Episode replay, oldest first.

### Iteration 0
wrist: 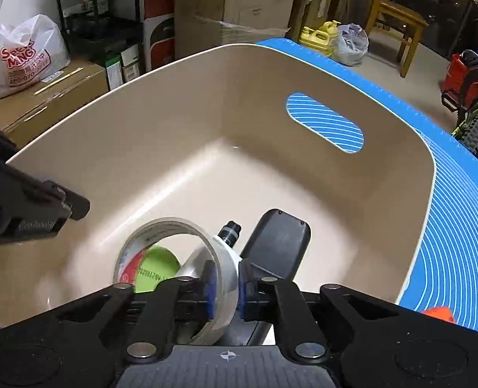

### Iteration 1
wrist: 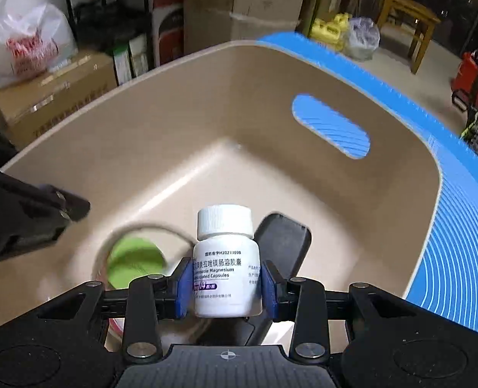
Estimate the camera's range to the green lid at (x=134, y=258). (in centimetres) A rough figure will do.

The camera is 21 cm from the green lid at (x=134, y=258).

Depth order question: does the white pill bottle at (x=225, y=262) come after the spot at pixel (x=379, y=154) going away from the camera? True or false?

False

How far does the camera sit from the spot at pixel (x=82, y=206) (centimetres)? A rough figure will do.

About 19 cm.

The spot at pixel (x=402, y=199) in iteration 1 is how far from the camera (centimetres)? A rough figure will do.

It's about 20 cm away.

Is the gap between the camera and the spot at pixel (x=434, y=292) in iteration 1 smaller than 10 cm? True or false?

False

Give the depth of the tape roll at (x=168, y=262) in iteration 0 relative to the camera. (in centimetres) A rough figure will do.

Roughly 21 cm.

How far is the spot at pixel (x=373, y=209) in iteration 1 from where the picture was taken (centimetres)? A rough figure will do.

The depth is 24 cm.

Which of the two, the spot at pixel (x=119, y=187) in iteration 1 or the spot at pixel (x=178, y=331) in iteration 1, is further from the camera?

The spot at pixel (x=119, y=187) in iteration 1 lies farther out.

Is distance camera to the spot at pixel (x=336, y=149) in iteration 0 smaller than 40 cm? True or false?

True

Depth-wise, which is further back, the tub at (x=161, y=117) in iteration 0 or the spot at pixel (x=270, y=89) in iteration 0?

The spot at pixel (x=270, y=89) in iteration 0, it's more distant.

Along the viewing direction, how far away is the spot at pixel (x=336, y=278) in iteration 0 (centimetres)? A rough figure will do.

24 cm.

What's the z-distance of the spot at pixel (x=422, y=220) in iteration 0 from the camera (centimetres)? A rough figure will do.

The depth is 14 cm.

